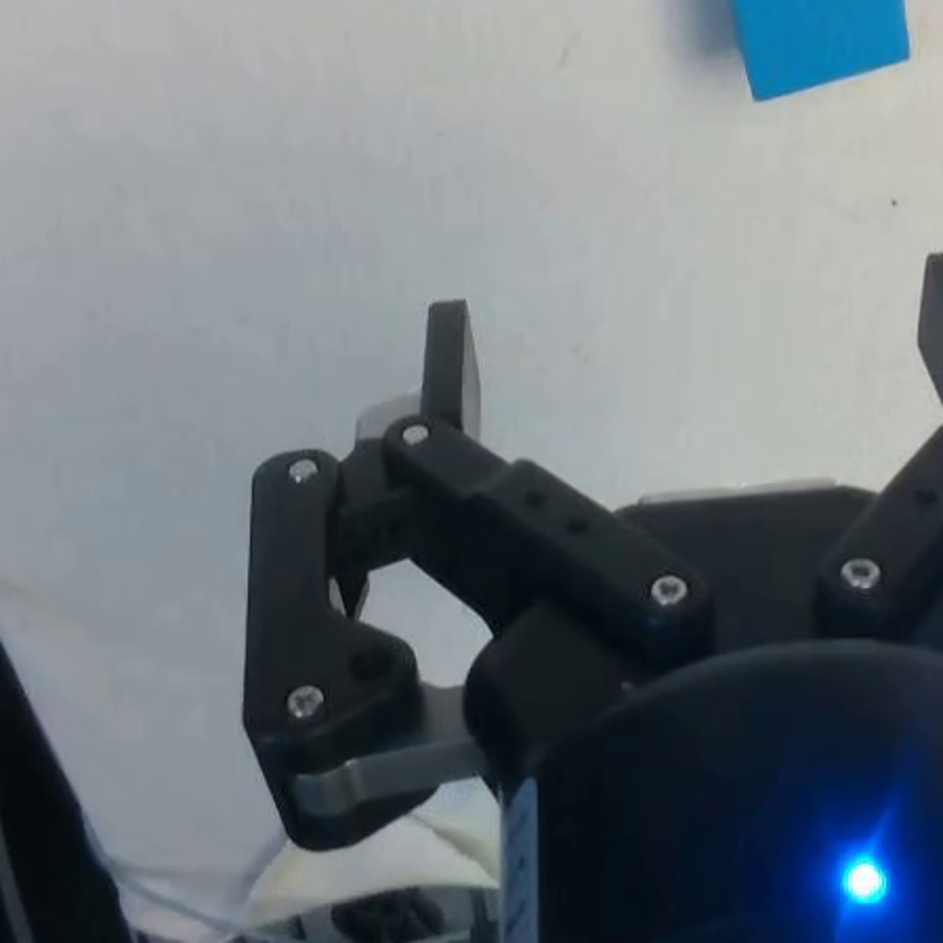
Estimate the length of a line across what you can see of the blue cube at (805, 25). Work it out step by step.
Real span ≈ 5.1 cm
Opposite edges: (735, 32), (905, 17)
Apparent span = √((905 - 735)² + (32 - 17)²) = 171 px
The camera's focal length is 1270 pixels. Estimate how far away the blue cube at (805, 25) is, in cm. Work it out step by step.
Distance from the camera = focal length · real span / apparent span = 1270 · 5.1 / 171 = 37.9 cm
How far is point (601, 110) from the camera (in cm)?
47.0
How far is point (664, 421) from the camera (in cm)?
56.3
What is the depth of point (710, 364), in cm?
54.3
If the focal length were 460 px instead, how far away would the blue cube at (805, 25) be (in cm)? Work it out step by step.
Distance from the camera = focal length · real span / apparent span = 460 · 5.1 / 171 = 13.7 cm
